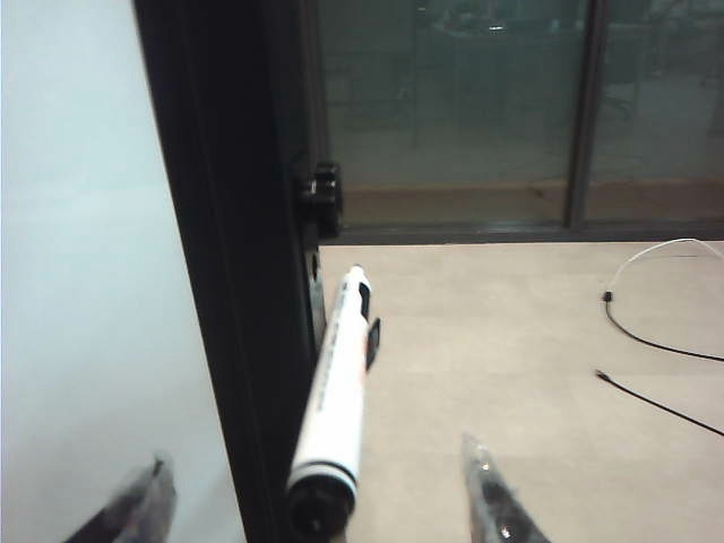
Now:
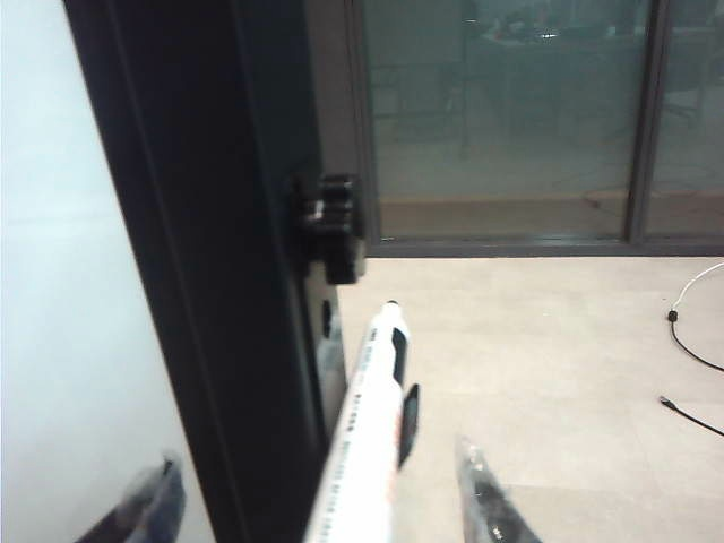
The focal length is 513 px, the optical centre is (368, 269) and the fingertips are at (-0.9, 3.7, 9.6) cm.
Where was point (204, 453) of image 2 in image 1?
[224, 382]
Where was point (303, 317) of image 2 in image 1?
[302, 263]
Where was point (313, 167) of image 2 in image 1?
[307, 158]
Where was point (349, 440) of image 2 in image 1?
[333, 350]
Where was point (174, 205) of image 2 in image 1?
[219, 183]
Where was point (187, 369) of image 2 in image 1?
[217, 306]
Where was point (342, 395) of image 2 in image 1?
[324, 328]
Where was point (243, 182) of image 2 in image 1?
[267, 167]
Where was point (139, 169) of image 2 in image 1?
[192, 157]
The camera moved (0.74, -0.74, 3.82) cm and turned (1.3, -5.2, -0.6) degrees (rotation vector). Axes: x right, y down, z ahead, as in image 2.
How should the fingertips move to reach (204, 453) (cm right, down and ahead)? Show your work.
Same point in image 1: (224, 382)
Lens distortion: small
Without the rotation = (224, 382) rotated by (-1.3, 5.2, 0.6) degrees = (271, 391)
Parallax in x = 271 - 204 = 67 px
Pixels from centre = 271 - 368 = -97 px
Depth = (focal length * move right - pixels from centre * move ahead) / parallax = (513 * 0.74 - (-97) * 3.82) / 67 = (379.62 - (-370.54)) / 67 = 750.16 / 67 = 11.2 cm
Right of the camera = (x - centre x) * depth / focal length = (204 - 368) * 11.2 / 513 = -3.6 cm
Down from the camera = (y - centre y) * depth / focal length = (453 - 269) * 11.2 / 513 = 4.0 cm
Offset = (right, down, depth) - fingertips = (-3.6, 4.0, 11.2) - (-0.9, 3.7, 9.6) = (-2.7, 0.3, 1.6) cm
If I closed now, would that point be between the fingertips? maybe
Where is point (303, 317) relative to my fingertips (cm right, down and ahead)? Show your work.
Same point in image 1: (302, 263)
Lens distortion: small
Without the rotation = (302, 263) rotated by (-1.3, 5.2, 0.6) degrees = (349, 274)
Parallax in x = 349 - 303 = 46 px
Pixels from centre = 349 - 368 = -19 px
Depth = (focal length * move right - pixels from centre * move ahead) / parallax = (513 * 0.74 - (-19) * 3.82) / 46 = (379.62 - (-72.58)) / 46 = 452.2 / 46 = 9.8 cm
Right of the camera = (x - centre x) * depth / focal length = (303 - 368) * 9.8 / 513 = -1.2 cm
Down from the camera = (y - centre y) * depth / focal length = (317 - 269) * 9.8 / 513 = 0.9 cm
Offset = (right, down, depth) - fingertips = (-1.2, 0.9, 9.8) - (-0.9, 3.7, 9.6) = (-0.3, -2.8, 0.2) cm
If I closed now, would that point be between the fingertips? no
